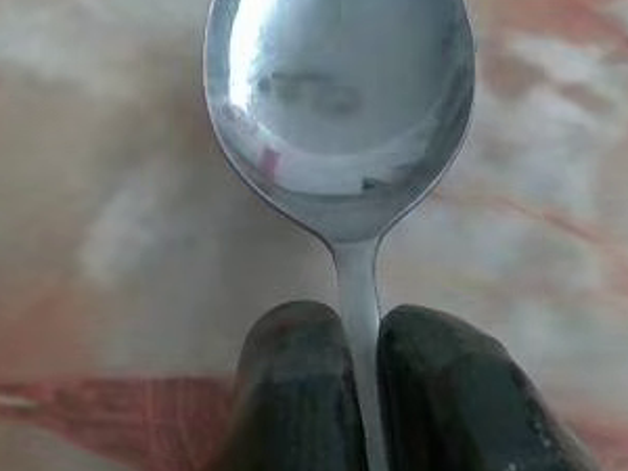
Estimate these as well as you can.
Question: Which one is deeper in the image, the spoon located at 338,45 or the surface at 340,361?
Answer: The spoon located at 338,45 is more distant.

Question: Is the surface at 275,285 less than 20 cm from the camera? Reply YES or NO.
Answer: YES

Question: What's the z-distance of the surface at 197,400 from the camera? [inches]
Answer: Its depth is about 4.8 in.

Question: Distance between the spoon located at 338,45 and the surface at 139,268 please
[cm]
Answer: It's about 4.7 cm.

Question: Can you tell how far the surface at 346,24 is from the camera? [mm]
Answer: 133 mm or so.

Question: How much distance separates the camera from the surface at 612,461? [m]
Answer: About 0.117 m.

